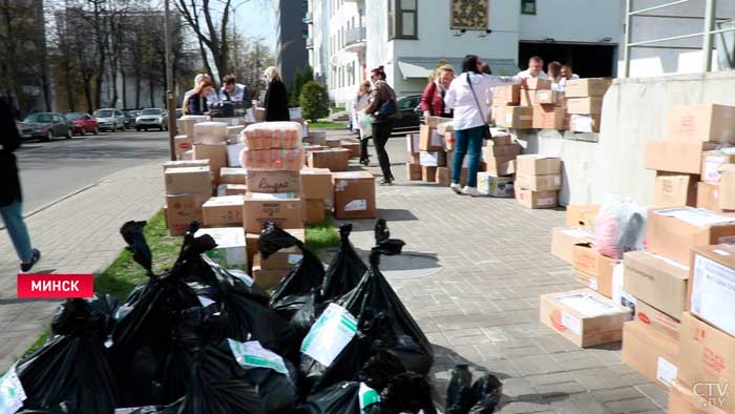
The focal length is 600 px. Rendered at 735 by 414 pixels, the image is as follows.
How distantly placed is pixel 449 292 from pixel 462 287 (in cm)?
17

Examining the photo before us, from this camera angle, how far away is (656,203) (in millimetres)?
4910

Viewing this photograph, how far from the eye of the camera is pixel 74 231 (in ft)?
25.1

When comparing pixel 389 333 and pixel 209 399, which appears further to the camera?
pixel 389 333

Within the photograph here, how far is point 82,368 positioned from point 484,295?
3225 mm

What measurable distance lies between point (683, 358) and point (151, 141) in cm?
2924

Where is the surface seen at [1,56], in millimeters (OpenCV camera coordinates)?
(-21828, -8988, 36031)

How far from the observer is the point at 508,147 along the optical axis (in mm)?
9266

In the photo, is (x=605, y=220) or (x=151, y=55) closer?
(x=605, y=220)

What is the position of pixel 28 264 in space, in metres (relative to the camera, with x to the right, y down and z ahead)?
(-3.15, 0.53, 5.62)

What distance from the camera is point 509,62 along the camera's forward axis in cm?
2964

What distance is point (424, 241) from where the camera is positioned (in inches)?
262

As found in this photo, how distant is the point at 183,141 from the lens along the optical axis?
10125 mm

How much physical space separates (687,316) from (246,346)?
6.59ft

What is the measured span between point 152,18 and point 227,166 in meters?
48.1

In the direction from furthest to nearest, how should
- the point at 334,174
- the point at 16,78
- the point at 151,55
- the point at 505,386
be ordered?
1. the point at 151,55
2. the point at 16,78
3. the point at 334,174
4. the point at 505,386

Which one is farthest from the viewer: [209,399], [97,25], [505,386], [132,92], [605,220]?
[132,92]

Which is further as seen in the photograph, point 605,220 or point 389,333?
point 605,220

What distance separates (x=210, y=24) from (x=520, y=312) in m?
23.0

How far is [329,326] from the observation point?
9.43 feet

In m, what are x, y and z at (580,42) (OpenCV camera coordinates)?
(10.86, -8.40, 30.86)

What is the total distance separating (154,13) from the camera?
47594 millimetres

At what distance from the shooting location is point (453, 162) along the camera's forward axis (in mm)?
9656
